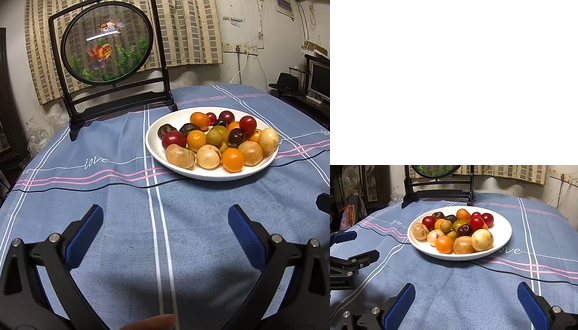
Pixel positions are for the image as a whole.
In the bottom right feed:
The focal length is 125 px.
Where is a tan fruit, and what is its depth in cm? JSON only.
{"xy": [481, 240], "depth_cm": 20.1}
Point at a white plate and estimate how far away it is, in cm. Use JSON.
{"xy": [503, 235], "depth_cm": 27.7}
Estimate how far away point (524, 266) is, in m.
0.22
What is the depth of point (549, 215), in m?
0.41
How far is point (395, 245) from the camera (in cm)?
28.1
